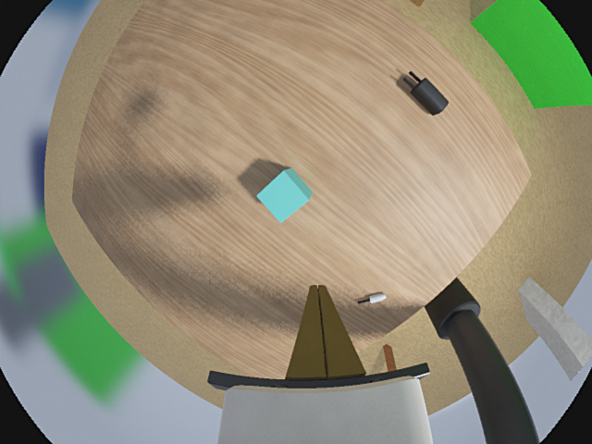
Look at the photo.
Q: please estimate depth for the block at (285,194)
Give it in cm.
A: 19.1 centimetres
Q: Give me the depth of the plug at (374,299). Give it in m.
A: 0.254 metres
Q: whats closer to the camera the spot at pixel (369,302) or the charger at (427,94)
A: The charger at (427,94)
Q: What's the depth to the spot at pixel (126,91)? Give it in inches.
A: 8.6 inches
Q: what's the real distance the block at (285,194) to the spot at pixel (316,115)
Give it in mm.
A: 99 millimetres
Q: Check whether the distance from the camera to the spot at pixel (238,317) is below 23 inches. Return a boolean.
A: True
